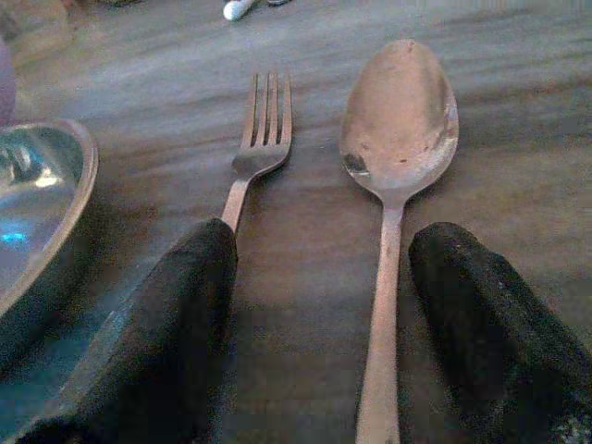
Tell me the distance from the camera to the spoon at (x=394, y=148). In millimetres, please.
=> 127 mm
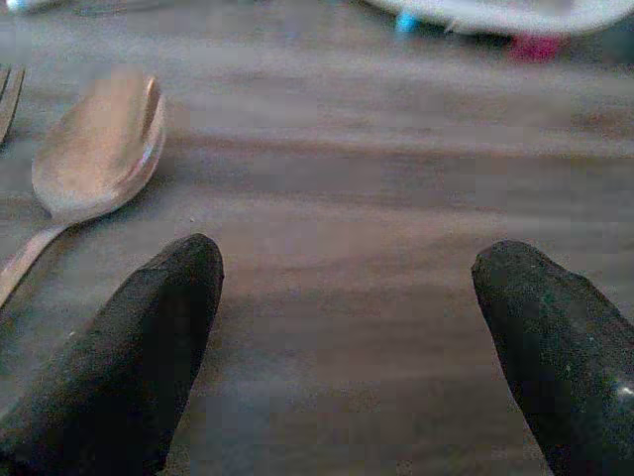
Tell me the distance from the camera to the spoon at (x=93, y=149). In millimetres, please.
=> 132 mm
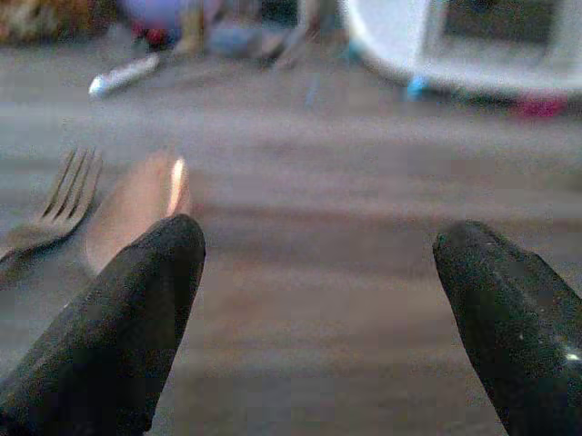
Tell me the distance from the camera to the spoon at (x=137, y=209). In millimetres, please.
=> 153 mm
